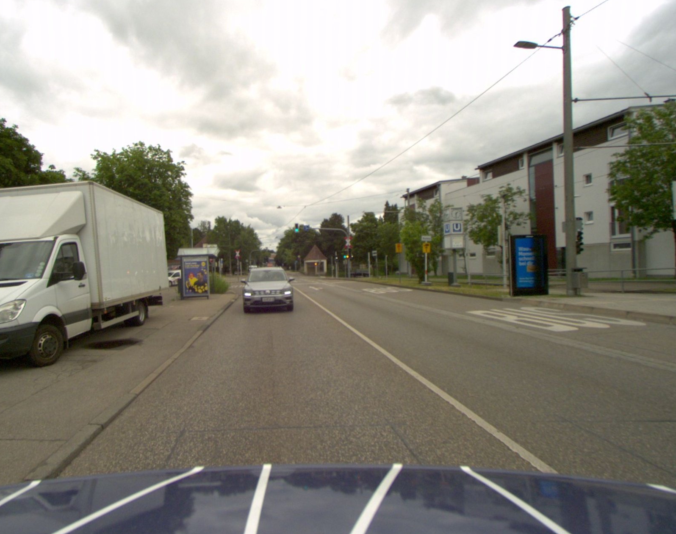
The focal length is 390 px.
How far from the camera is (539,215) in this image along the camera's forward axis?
117 ft

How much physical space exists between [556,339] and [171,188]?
43.5 metres

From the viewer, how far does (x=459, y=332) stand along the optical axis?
33.4 feet

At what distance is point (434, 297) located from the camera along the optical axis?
1964 centimetres

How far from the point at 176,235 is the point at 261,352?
127 feet

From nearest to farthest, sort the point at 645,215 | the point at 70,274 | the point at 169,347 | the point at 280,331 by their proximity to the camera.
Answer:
the point at 70,274, the point at 169,347, the point at 280,331, the point at 645,215

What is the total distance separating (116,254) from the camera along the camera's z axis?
801 centimetres

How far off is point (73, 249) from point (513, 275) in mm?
14943

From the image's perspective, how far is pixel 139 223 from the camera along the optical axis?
9.68 metres

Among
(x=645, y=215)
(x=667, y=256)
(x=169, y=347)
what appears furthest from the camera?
(x=667, y=256)

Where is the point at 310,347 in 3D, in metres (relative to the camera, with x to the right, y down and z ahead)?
(-0.66, 1.69, 8.09)

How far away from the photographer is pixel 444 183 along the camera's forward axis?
4776cm

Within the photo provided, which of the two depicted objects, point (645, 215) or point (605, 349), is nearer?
point (605, 349)

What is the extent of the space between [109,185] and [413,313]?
4080cm

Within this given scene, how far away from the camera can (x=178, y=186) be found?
149 feet

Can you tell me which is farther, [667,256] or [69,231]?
[667,256]

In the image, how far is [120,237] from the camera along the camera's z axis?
829 cm

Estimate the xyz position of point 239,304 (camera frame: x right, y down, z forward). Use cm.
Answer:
(-487, 181, 1794)

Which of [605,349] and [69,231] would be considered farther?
[605,349]

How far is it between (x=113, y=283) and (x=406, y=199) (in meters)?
50.5

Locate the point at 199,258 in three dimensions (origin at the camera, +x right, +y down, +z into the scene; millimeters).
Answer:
(-7329, -452, 18978)

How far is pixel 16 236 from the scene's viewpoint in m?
6.02

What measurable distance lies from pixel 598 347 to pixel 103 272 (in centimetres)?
1003
